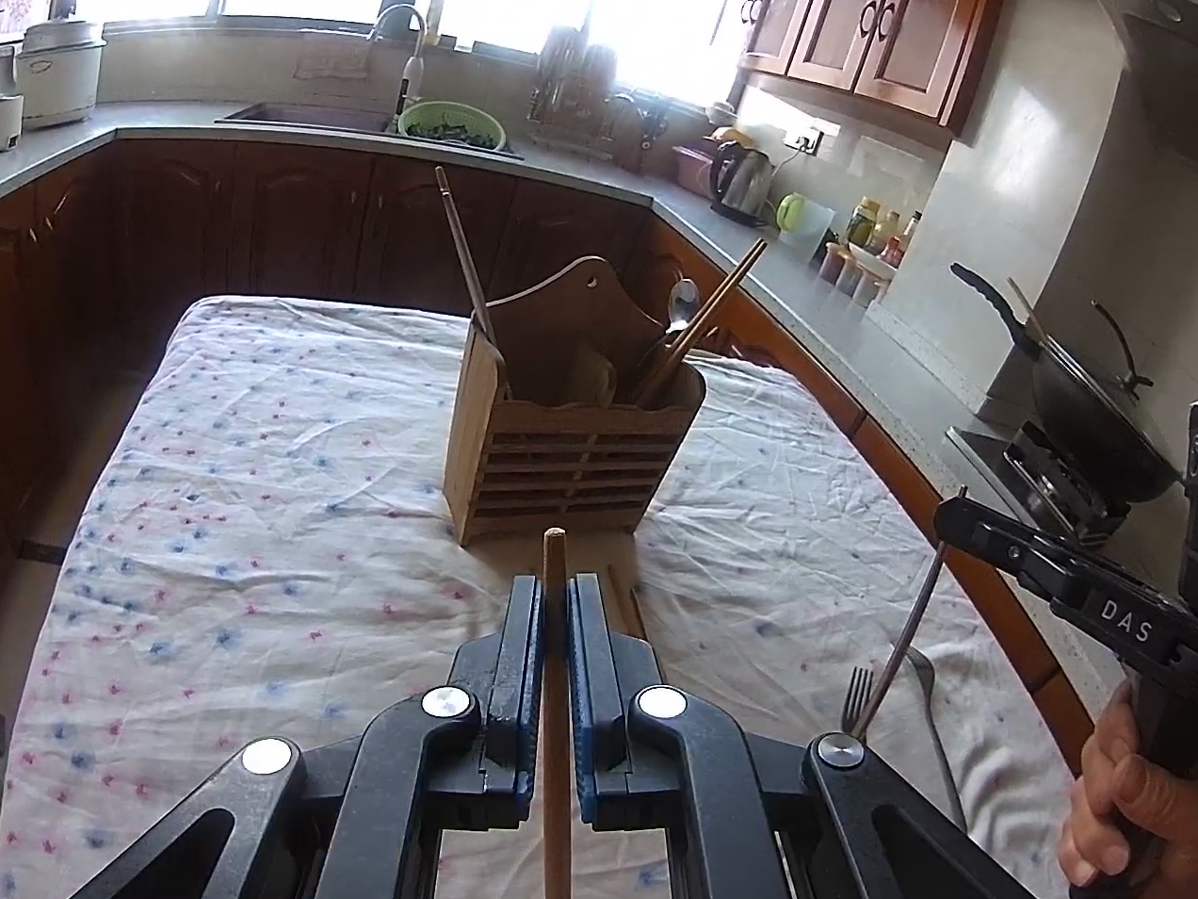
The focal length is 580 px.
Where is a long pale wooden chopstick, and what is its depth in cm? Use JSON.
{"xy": [553, 576], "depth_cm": 12.4}
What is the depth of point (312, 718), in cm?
25.5
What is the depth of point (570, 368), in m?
0.378
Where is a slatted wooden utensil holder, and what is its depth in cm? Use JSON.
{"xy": [531, 461], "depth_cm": 35.7}
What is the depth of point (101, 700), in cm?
21.2
